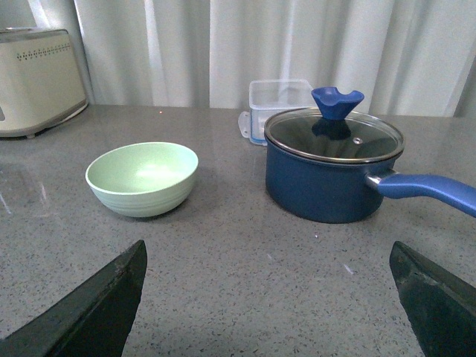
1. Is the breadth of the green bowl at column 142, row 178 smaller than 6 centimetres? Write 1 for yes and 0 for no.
0
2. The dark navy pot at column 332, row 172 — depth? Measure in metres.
That's 0.311 metres.
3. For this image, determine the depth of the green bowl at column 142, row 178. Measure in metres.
The green bowl at column 142, row 178 sits about 0.418 metres away.
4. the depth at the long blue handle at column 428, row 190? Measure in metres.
Maybe 0.260 metres.
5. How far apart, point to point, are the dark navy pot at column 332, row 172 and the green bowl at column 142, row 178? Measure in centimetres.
Somewhere around 25.8 centimetres.
